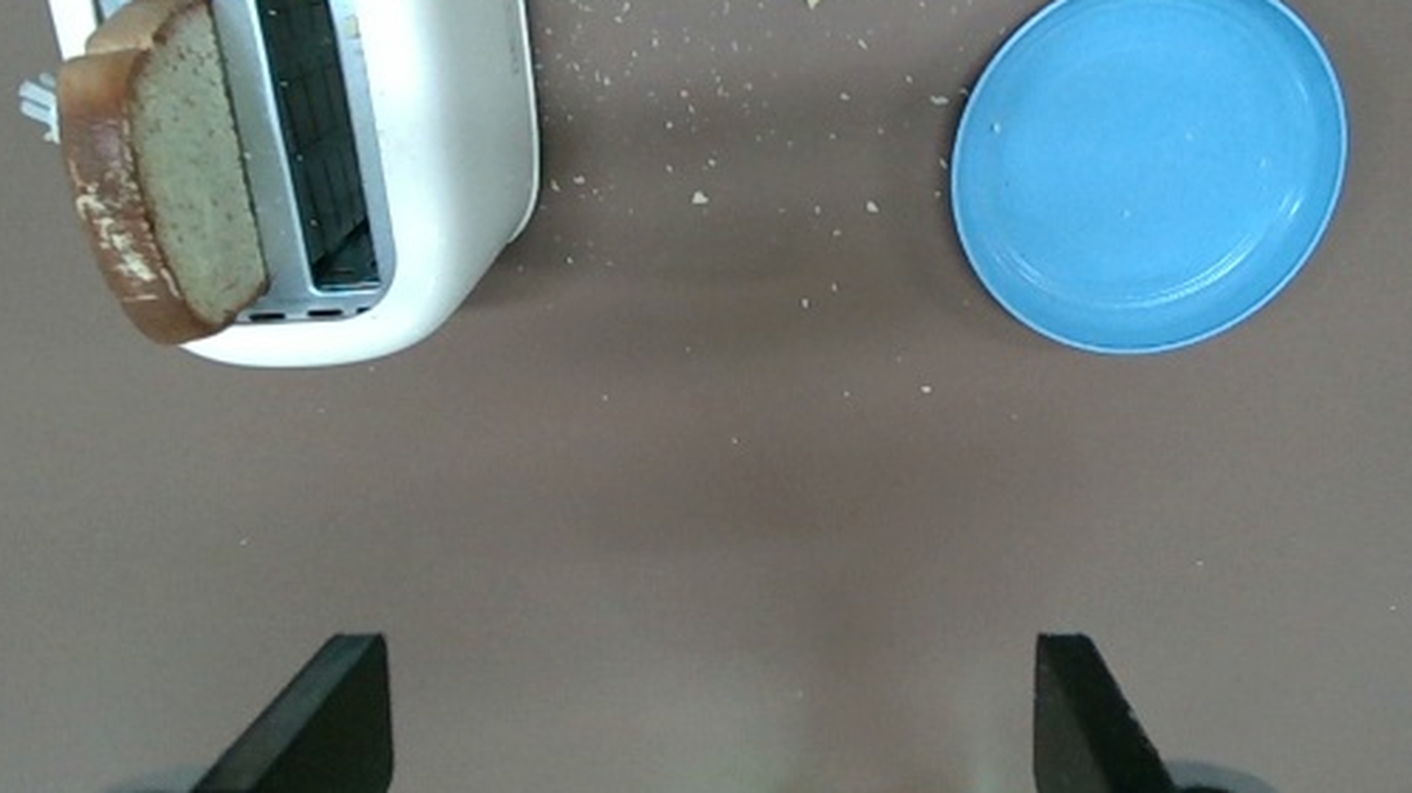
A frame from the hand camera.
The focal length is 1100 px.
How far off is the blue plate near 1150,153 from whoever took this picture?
560 mm, roughly.
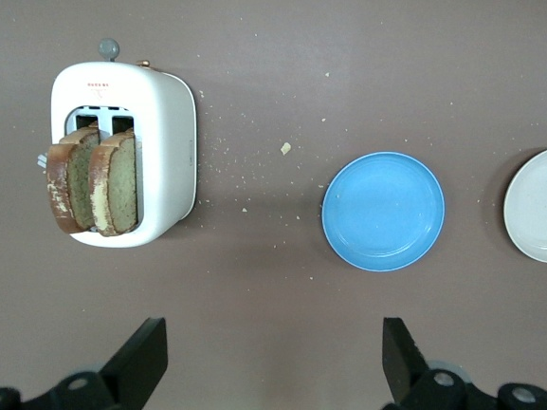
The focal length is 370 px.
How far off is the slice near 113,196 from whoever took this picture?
379 mm, roughly.
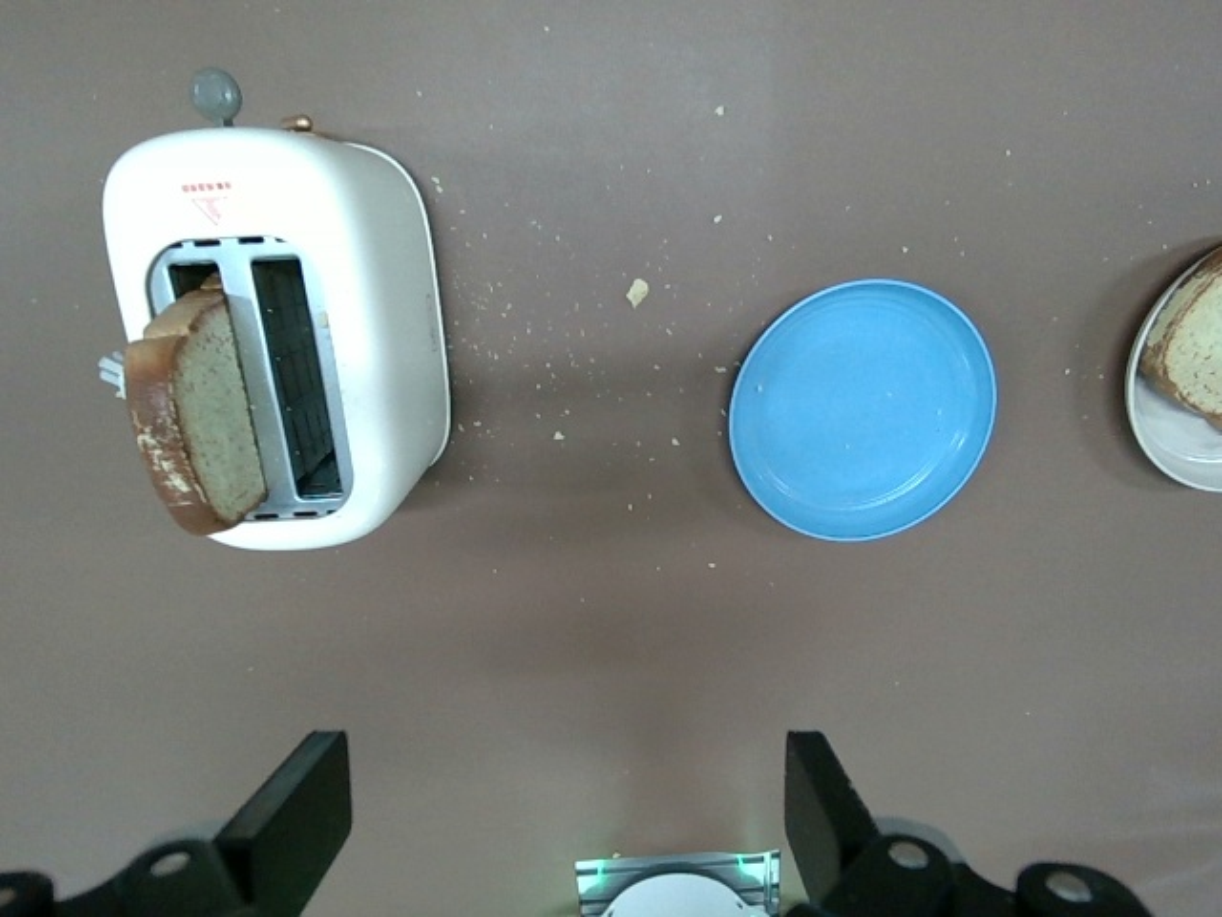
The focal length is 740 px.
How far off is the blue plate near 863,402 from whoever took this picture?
559 mm, roughly.
